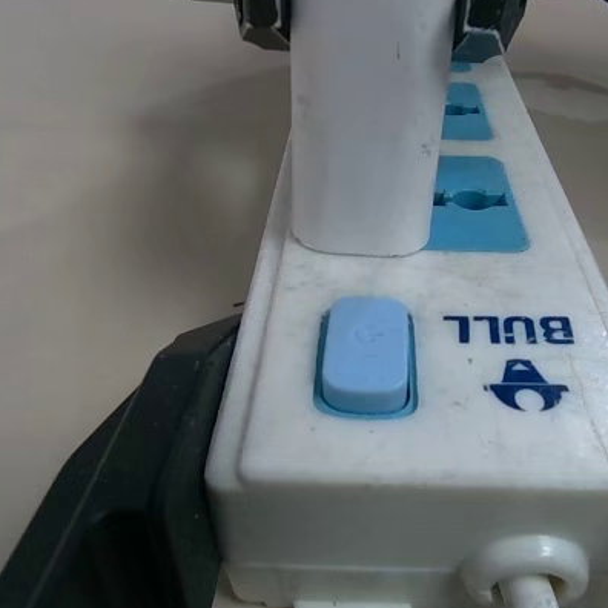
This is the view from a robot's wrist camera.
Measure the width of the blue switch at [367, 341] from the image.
1.1 cm
